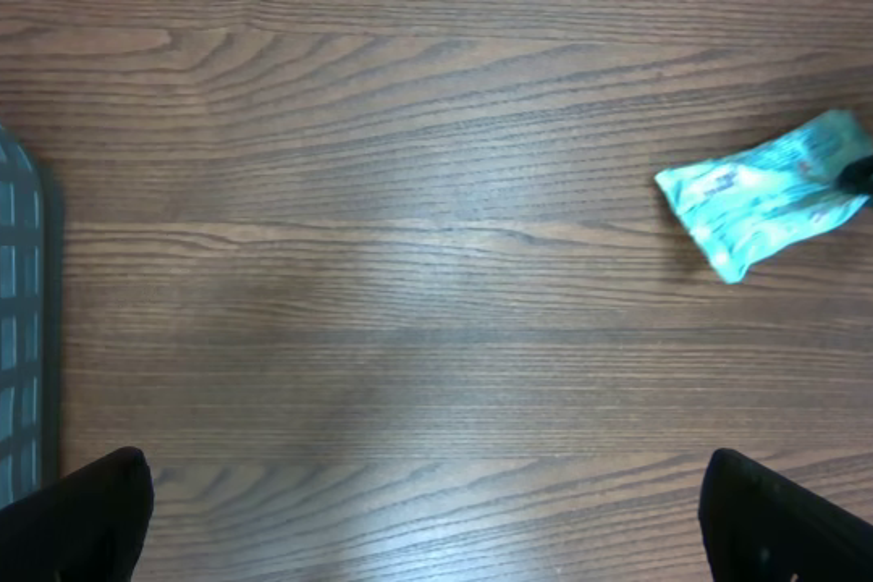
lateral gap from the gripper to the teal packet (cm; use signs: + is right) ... 21
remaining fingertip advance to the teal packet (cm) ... 25
